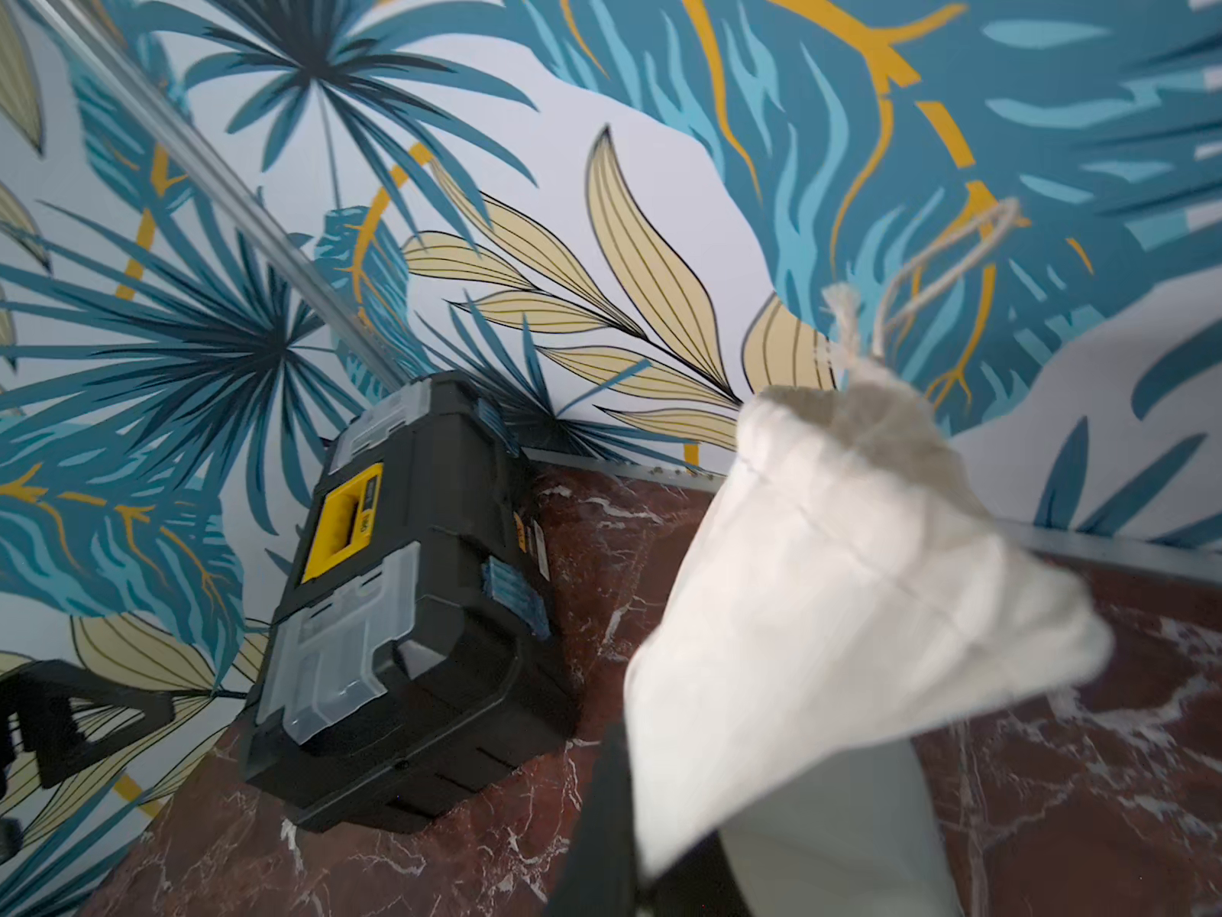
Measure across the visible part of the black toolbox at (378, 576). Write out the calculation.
Actual size ≈ 40.4 cm
Endpoints: (350, 425), (425, 826)
Size in pixels = √((425 - 350)² + (826 - 425)²) = 408 px
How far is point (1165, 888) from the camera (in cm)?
26.2
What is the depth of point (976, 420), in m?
0.379
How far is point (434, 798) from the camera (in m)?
0.431
